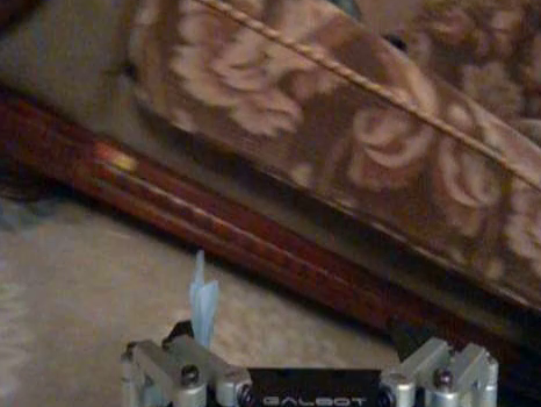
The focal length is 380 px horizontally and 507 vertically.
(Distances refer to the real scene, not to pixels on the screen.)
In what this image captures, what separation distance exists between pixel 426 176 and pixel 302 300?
396mm

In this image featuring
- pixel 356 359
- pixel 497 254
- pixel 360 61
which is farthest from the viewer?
pixel 356 359

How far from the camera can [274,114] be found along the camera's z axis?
566 mm

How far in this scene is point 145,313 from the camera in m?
0.67

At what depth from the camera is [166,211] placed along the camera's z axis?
69.7 cm

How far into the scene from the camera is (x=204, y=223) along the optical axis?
0.71 metres

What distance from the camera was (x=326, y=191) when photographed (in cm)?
61.4

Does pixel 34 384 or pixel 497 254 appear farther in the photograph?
pixel 497 254

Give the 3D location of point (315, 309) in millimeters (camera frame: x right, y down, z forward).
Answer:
(108, 192, 909)

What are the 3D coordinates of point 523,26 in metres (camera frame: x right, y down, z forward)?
(0.870, -0.457, 1.262)

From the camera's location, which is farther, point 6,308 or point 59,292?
point 59,292

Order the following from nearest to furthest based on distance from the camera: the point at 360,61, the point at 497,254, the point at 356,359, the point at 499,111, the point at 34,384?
the point at 34,384 < the point at 360,61 < the point at 497,254 < the point at 356,359 < the point at 499,111

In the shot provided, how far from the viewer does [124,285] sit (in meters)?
0.69

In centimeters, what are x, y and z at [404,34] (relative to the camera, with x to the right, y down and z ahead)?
(43.8, -41.4, 121.6)

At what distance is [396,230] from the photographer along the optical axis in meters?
0.65

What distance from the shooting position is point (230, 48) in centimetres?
53.4

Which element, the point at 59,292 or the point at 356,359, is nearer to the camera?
the point at 59,292

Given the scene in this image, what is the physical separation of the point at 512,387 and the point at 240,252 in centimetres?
74.4

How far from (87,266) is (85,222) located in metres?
0.10

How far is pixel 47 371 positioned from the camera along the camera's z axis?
0.52 m

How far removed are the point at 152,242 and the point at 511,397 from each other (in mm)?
1050

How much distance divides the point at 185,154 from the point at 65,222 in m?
0.26

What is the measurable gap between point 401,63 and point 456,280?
0.41m
